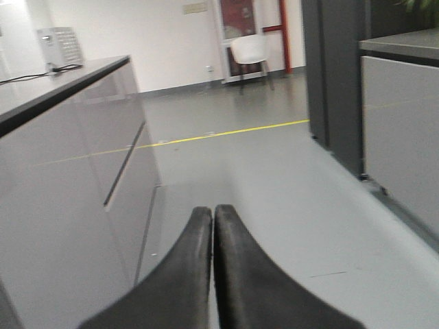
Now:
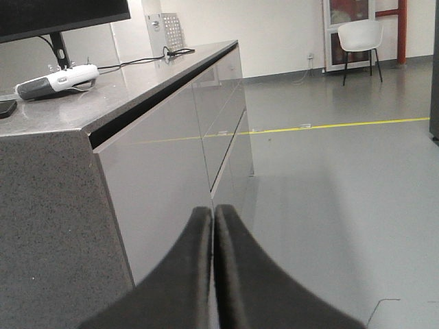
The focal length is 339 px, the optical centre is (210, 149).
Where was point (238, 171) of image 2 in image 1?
[140, 183]
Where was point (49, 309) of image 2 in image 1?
out of view
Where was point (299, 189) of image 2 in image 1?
[204, 195]
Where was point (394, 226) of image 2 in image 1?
[285, 217]
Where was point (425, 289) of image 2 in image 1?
[311, 269]
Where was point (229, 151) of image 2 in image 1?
[127, 165]
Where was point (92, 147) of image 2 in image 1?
out of view
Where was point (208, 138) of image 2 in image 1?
[98, 153]
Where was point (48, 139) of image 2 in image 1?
out of view
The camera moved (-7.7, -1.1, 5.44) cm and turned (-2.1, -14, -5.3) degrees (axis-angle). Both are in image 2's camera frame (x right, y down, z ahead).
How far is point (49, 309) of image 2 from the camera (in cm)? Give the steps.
In image 1: out of view, so can't triangulate
Estimated depth ~ 64.8 cm
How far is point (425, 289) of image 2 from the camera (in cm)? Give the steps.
In image 1: (311, 269)
Lens distortion: small
Without the rotation = (311, 269) rotated by (2.1, 14, 5.3) degrees = (395, 281)
Parallax in x = 395 - 425 = -30 px
Pixels from centre = 395 - 210 = 185 px
Depth = (focal length * move right - pixels from centre * move ahead) / parallax = (339 * (-7.7) - 185 * 5.44) / (-30) = (-2610.3 - 1006.4) / (-30) = -3616.7 / (-30) = 120.6 cm
